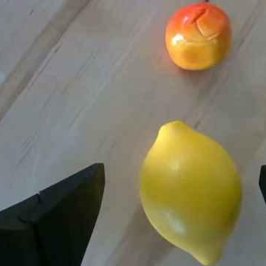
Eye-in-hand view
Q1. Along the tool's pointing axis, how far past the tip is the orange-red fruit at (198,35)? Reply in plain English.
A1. It's 0.8 inches.

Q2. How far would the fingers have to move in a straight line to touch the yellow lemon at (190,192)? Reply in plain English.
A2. About 0.7 inches straight-line.

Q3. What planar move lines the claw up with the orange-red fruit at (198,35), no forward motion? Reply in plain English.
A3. 0.3 inches right and 2.4 inches up to line up with the orange-red fruit at (198,35).

